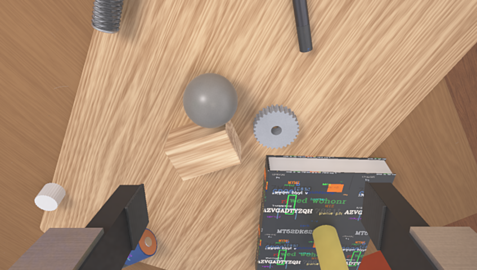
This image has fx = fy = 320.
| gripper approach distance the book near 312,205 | 0.152 meters |
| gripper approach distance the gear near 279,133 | 0.146 meters |
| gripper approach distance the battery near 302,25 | 0.122 meters |
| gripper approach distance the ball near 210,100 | 0.100 meters |
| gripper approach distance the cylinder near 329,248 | 0.130 meters |
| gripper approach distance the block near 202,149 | 0.120 meters |
